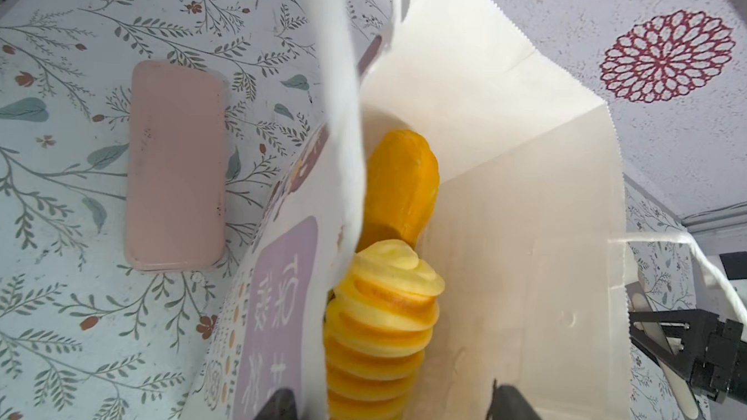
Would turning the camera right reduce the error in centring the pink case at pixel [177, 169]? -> no
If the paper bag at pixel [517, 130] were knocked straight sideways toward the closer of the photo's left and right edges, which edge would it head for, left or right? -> right
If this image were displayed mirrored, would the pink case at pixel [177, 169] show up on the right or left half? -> right
